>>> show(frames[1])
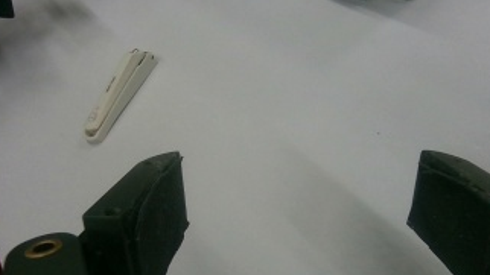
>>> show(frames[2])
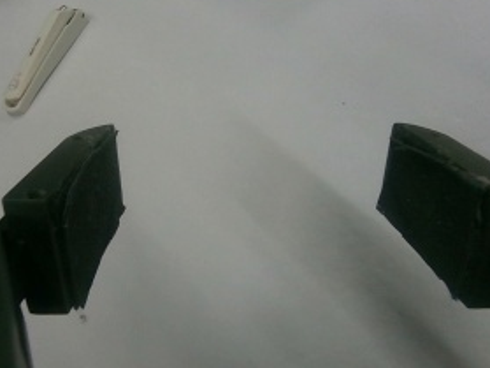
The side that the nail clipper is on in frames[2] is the left.
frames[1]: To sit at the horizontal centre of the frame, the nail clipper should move right.
